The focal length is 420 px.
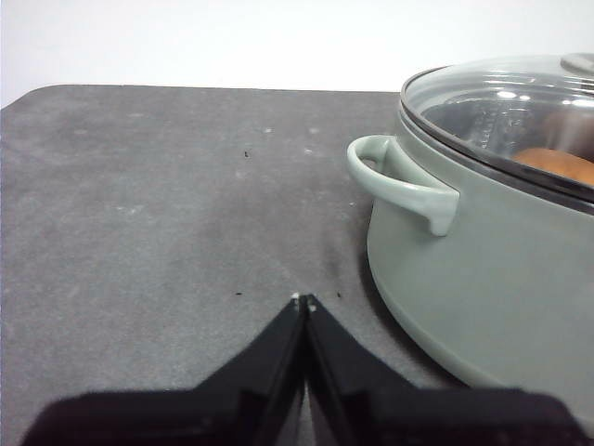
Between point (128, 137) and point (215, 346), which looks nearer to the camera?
point (215, 346)

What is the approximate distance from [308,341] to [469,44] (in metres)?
0.76

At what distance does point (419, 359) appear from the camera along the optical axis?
10.48 inches

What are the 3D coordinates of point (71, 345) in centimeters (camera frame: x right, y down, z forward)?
(-14.4, 7.5, 26.2)

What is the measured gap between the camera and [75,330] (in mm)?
271

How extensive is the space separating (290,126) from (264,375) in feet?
1.77

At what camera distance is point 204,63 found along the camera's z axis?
0.72 m

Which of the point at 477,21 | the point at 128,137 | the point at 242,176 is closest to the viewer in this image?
the point at 242,176

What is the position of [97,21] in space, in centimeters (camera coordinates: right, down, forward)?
(-32.7, -32.1, 67.3)

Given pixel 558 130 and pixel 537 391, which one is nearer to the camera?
pixel 537 391

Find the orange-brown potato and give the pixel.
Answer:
(557, 166)

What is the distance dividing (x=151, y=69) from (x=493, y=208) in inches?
26.76

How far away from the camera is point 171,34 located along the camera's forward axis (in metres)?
0.69

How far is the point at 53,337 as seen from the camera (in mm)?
266

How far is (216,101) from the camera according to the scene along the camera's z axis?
0.67 m

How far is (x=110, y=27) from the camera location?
26.72 inches

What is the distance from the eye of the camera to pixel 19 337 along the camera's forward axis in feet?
0.87

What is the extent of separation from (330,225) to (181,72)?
0.48 metres
